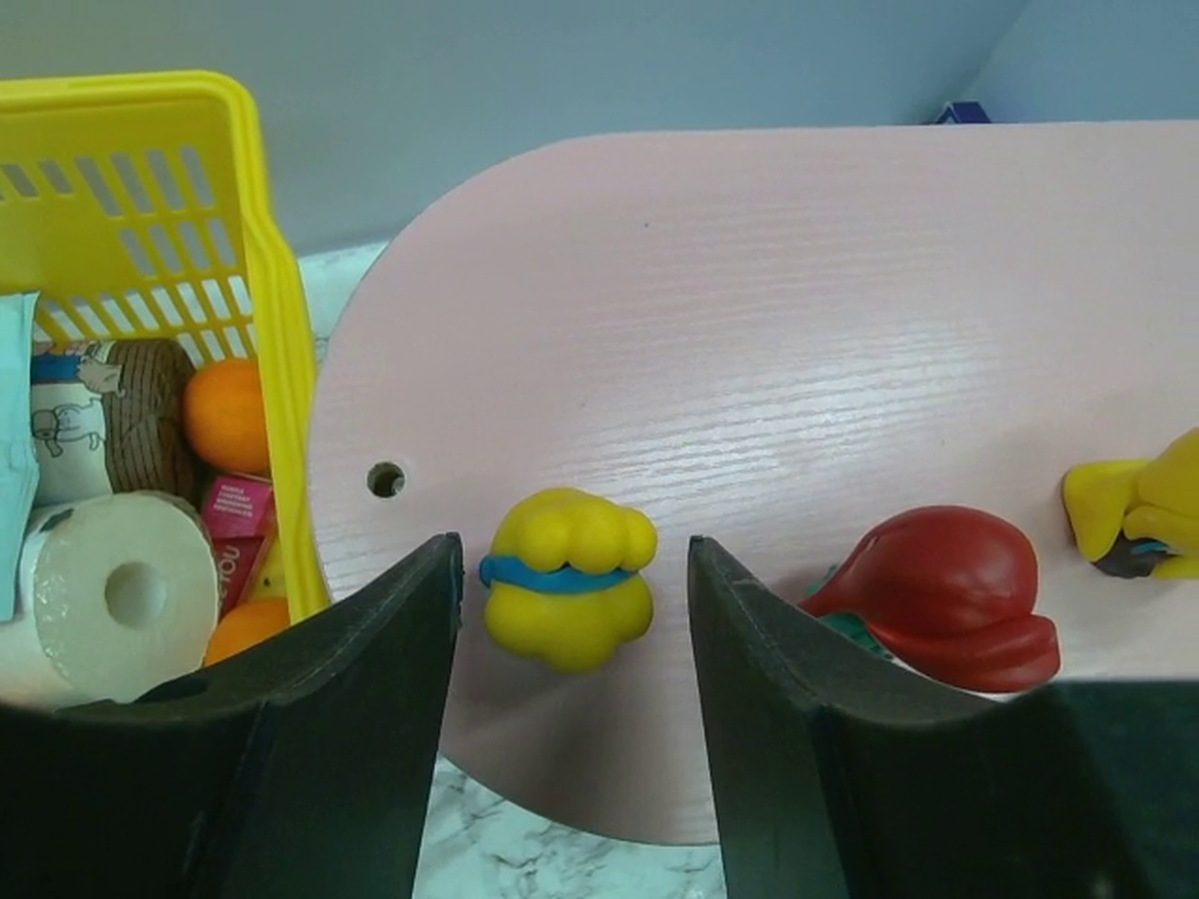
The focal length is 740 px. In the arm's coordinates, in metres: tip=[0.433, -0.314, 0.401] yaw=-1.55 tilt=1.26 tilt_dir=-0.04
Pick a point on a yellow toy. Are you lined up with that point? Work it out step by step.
Yellow toy: at (568, 604)
Going straight down, the gripper lands at: (573, 550)
Gap right in the image ~ -0.003 m
Gap up in the image ~ -0.015 m
Image right, in the arm's axes = (cos(yaw), sin(yaw)) = (cos(-1.55), sin(-1.55)) = (0.021, -1.000)
Image up, in the arm's axes = (-sin(yaw), cos(yaw)) = (1.000, 0.021)
Move = gap right * image right + gap up * image up = -0.003 * (0.021, -1.000) + (-0.015) * (1.000, 0.021) = (-0.015, 0.003) m
New position = tip + move = (0.433, -0.314) + (-0.015, 0.003) = (0.418, -0.311) m
Distance to move = sqrt((-0.015)**2 + 0.003**2) = 0.015 m
Lined up (within 0.02 m)? 0.015 < 0.02, so yes
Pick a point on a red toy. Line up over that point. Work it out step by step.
Red toy: at (947, 596)
Going straight down, the gripper lands at: (573, 550)
Gap right in the image ~ 0.063 m
Gap up in the image ~ -0.013 m
Image right, in the arm's axes = (cos(yaw), sin(yaw)) = (cos(-1.55), sin(-1.55)) = (0.021, -1.000)
Image up, in the arm's axes = (-sin(yaw), cos(yaw)) = (1.000, 0.021)
Move = gap right * image right + gap up * image up = 0.063 * (0.021, -1.000) + (-0.013) * (1.000, 0.021) = (-0.012, -0.063) m
New position = tip + move = (0.433, -0.314) + (-0.012, -0.063) = (0.421, -0.377) m
Distance to move = sqrt((-0.012)**2 + (-0.063)**2) = 0.064 m
Lined up already (within 0.02 m)? 0.064 >= 0.02, so no
